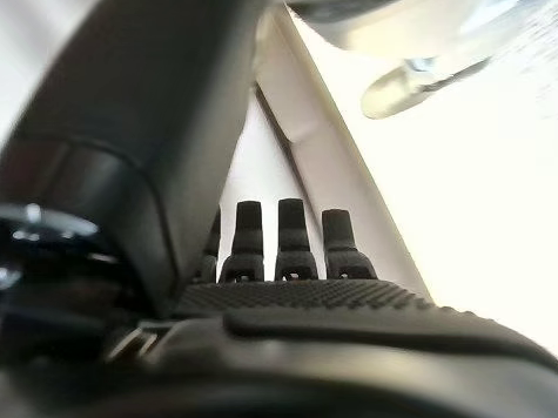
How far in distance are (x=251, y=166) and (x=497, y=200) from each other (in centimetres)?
39.2

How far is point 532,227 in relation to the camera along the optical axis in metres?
0.582

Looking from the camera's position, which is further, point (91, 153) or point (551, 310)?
point (551, 310)

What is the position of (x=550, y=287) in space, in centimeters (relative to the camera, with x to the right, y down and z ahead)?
(41.6, 11.9, 60.0)

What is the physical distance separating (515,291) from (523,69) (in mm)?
344

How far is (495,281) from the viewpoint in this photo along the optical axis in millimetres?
628

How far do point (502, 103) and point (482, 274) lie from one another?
27.5cm

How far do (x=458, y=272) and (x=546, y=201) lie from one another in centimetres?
17.0

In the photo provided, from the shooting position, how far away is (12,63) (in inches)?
15.21

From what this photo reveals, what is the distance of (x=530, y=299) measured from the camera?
2.025 ft

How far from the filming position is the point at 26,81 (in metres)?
0.390

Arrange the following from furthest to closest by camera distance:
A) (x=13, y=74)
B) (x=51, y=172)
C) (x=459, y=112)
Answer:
(x=459, y=112)
(x=13, y=74)
(x=51, y=172)

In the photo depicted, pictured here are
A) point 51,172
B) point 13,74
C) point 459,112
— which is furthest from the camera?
point 459,112

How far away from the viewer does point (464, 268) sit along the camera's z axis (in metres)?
0.641

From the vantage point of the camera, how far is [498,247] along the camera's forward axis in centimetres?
60.9

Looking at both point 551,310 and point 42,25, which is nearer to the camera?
point 42,25

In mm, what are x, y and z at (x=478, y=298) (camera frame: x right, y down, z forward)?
(334, 150, 648)

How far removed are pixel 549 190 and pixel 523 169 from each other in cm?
4.5

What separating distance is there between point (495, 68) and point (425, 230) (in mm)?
268

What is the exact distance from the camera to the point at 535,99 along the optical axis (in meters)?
0.529

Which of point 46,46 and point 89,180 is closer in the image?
point 89,180

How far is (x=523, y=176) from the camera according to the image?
0.564m

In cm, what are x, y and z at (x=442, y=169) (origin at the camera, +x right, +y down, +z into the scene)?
(26.1, -6.5, 60.2)
